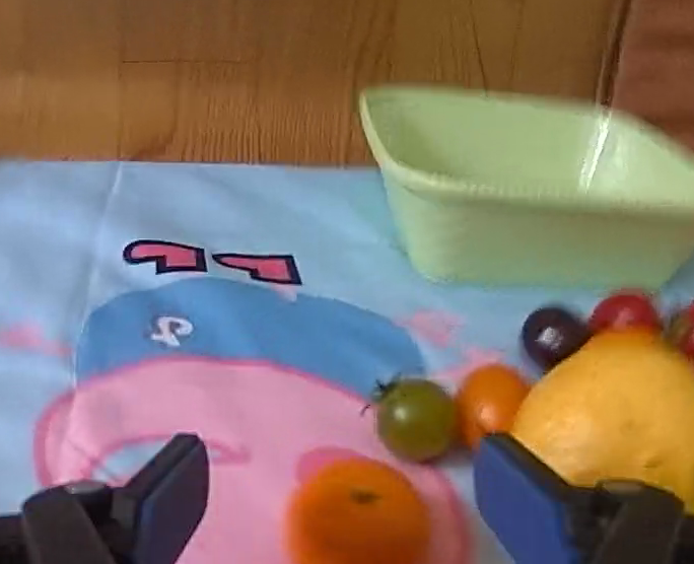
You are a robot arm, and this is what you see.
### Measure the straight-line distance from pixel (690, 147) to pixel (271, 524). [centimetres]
That's roughly 46.9 cm.

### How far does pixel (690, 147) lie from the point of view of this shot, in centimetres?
The depth is 53.9 cm.

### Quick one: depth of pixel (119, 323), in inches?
Roughly 11.5 in from the viewpoint.

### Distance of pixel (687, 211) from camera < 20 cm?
Nope

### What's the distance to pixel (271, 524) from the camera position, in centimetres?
The camera is 21.2 cm from pixel (271, 524).

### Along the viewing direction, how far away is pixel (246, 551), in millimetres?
About 202 mm from the camera.

